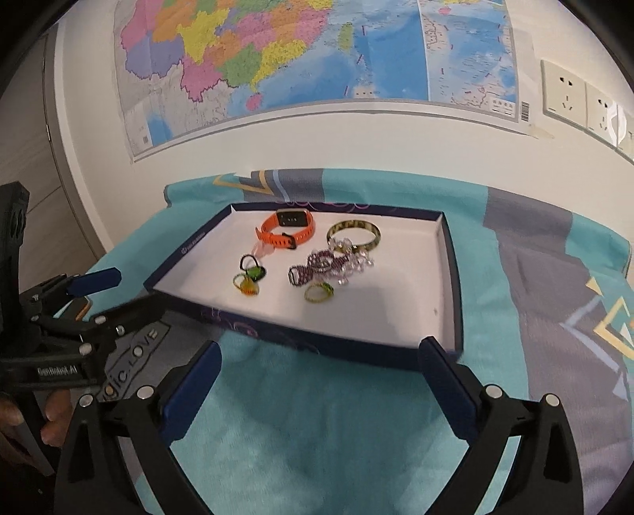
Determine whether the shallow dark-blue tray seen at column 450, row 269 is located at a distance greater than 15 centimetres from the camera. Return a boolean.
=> True
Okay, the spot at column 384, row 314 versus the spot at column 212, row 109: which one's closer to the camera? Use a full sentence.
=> Of the spot at column 384, row 314 and the spot at column 212, row 109, the one in front from the camera's view is the spot at column 384, row 314.
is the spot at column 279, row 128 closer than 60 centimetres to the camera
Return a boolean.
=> True
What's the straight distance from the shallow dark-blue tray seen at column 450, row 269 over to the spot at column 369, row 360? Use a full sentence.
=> The direct distance between the shallow dark-blue tray seen at column 450, row 269 and the spot at column 369, row 360 works out to 11.0 centimetres.
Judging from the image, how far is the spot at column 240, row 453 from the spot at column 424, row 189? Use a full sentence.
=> Measured point to point, the spot at column 240, row 453 and the spot at column 424, row 189 are 36.2 centimetres apart.
